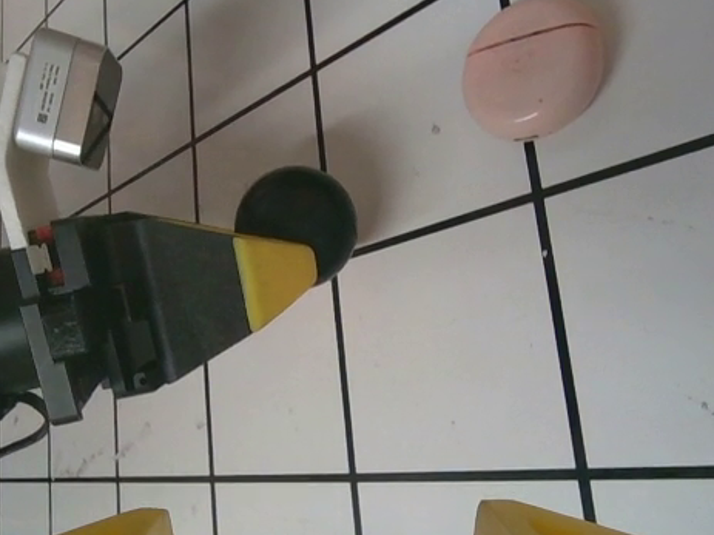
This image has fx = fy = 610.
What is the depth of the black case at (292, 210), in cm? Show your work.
Real size ≈ 4.7 cm
Opposite edges: (253, 184), (352, 250)
Size in the image = √((352 − 253)² + (250 − 184)²) = 119 px
Depth = focal length × real size ÷ size in the image = 610 × 4.7 ÷ 119 = 24.1 cm
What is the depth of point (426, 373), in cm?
25.0
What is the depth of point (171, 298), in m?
0.215
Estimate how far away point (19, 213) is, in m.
0.208
